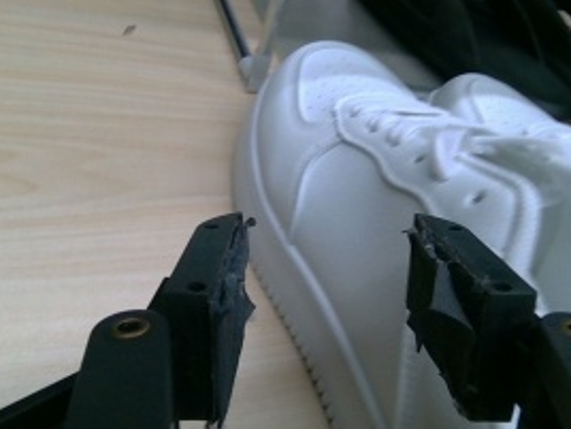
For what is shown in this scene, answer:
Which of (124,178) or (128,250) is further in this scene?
(124,178)

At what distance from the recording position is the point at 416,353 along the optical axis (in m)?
0.114

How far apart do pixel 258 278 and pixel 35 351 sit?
9.1cm

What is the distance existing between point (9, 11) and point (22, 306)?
20.9cm

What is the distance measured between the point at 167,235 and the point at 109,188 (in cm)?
3.7

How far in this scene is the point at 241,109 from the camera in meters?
0.286

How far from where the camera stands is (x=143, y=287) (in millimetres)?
187

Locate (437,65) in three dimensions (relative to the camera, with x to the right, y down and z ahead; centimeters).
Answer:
(12.5, -12.2, 38.0)

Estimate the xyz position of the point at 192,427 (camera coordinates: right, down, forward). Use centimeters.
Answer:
(-3.2, 7.4, 15.7)

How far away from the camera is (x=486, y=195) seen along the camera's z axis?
0.390 ft

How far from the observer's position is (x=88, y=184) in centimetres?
21.4

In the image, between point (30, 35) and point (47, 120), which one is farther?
point (30, 35)

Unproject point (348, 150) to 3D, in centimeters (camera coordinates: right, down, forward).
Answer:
(2.4, -2.5, 17.8)

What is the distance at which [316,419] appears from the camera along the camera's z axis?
0.171 m

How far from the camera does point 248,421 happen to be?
0.537 feet

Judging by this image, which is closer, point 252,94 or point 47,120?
point 47,120

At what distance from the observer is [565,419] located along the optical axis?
5.8 centimetres

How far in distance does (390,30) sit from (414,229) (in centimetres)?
36.8

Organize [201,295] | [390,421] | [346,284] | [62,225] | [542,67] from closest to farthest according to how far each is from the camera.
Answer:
[201,295]
[390,421]
[346,284]
[62,225]
[542,67]

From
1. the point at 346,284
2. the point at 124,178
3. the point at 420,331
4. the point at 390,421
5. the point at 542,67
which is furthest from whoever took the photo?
the point at 542,67

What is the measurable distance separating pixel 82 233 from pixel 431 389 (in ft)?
0.503

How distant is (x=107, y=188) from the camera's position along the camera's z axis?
0.215 meters

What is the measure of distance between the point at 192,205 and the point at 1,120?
0.102 meters
